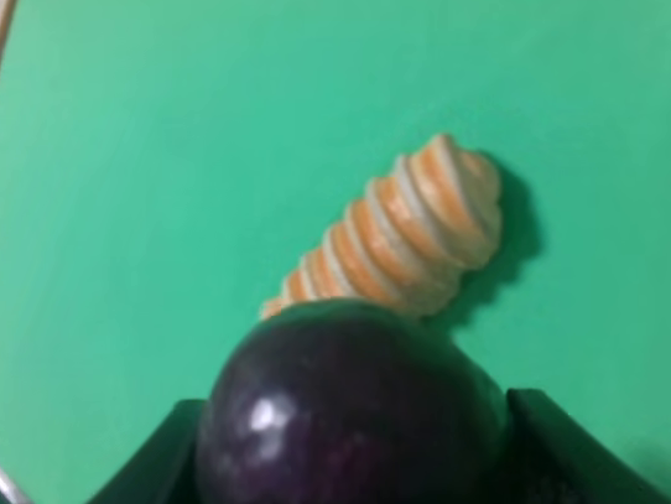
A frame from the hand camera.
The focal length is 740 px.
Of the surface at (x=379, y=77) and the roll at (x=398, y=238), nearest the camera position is the roll at (x=398, y=238).
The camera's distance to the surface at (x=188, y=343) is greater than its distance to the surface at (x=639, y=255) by 16.8cm.
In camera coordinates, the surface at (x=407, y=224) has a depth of 30.3cm.
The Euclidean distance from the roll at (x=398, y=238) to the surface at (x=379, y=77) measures 11.6cm.
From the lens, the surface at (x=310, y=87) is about 41.8cm away.
